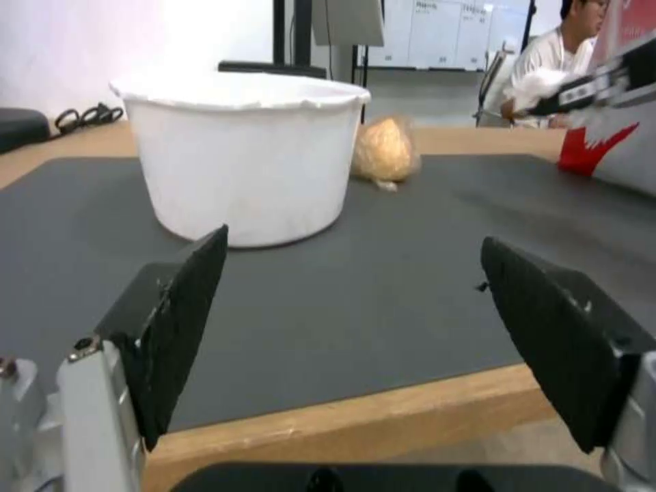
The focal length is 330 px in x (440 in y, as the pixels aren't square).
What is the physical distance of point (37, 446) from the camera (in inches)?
2.65

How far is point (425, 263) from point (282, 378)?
149 millimetres

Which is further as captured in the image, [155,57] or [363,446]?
[155,57]

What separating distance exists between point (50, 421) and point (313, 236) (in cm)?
23.1

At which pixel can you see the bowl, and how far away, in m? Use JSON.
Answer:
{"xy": [243, 156], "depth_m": 0.230}

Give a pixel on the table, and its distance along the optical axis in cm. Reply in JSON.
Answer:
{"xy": [355, 423], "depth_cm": 15.5}

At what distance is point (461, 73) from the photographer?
3.002 meters

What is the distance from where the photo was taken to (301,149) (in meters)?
0.244

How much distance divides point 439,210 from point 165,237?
27.0cm

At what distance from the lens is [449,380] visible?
0.175 meters

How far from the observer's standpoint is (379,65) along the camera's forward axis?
8.767 ft

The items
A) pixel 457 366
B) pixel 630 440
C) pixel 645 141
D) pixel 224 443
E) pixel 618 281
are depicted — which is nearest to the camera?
pixel 630 440

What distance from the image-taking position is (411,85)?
2.943 meters

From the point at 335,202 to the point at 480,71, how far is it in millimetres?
3181

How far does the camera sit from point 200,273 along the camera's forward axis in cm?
10.4

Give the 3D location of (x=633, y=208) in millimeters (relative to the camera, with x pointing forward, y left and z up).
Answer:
(399, -374, 35)

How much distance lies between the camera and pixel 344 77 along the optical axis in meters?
2.714

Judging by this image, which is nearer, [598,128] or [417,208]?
[417,208]

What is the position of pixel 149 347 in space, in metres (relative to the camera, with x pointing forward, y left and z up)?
(0.078, 0.042, -0.018)
